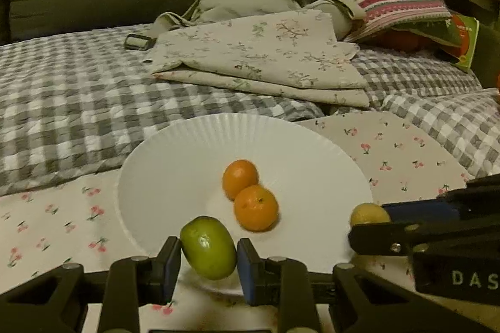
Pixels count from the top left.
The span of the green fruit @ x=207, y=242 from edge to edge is 2.4 cm.
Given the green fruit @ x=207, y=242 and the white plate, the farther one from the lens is the white plate.
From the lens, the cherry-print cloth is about 25.4 cm away.
